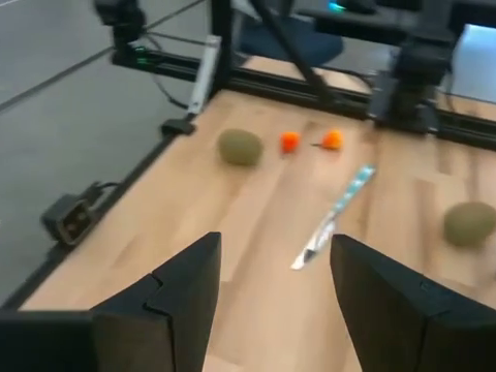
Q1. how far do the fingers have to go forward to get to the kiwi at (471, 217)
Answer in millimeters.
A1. Around 282 millimeters

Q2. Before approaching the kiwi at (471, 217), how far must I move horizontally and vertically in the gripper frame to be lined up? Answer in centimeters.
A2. Right 27 centimeters, down 12 centimeters

